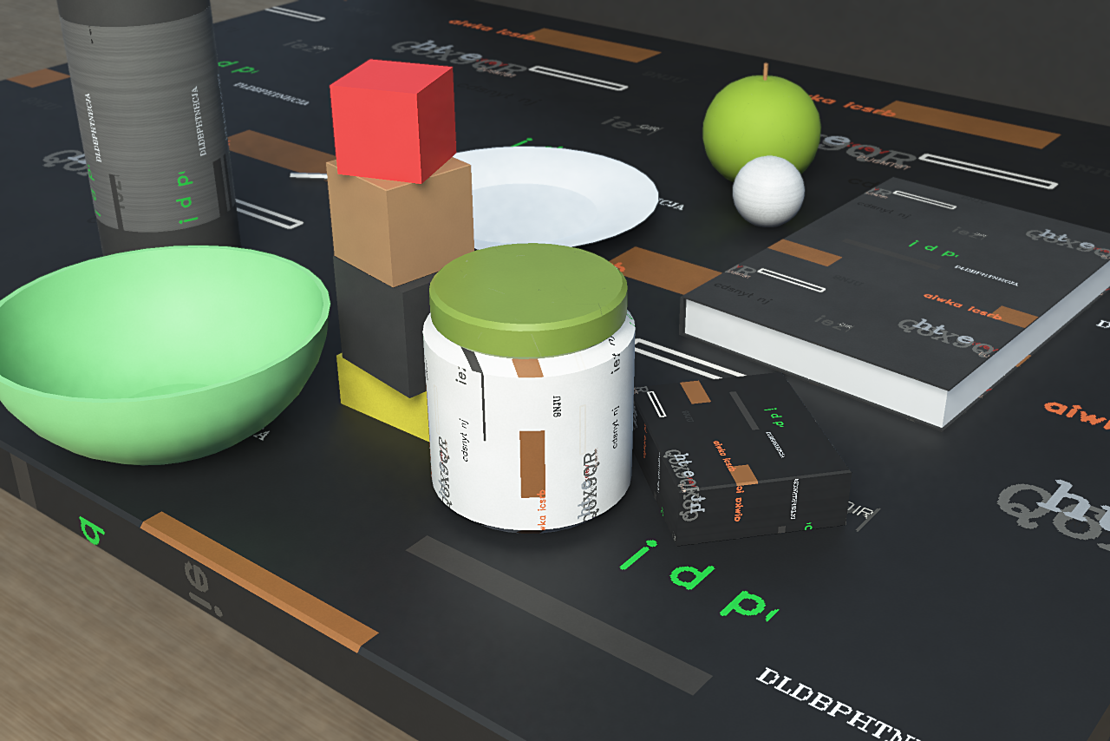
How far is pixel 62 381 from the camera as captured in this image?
64.2cm

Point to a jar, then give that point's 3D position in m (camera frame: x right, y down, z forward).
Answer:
(530, 386), at (-0.009, 0.006, 0.520)

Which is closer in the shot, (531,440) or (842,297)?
(531,440)

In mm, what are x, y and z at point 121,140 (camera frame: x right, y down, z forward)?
(-224, -119, 710)

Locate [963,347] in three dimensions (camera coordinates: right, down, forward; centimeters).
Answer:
(19.4, -1.1, 65.1)

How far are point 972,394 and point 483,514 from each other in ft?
0.811

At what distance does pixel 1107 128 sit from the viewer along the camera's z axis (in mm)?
987

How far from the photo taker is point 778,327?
0.670 meters

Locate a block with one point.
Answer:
(401, 222)

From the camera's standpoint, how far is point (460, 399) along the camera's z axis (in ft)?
1.752

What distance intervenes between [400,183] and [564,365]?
0.367 ft

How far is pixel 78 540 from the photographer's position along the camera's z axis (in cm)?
202.2

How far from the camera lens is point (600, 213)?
33.16 inches

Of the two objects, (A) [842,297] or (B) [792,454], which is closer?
(B) [792,454]

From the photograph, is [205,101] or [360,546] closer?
[360,546]

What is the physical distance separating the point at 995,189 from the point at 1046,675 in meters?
0.473

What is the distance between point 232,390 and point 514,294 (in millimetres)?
124

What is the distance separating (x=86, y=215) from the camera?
33.81 inches

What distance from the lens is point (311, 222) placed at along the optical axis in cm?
84.7
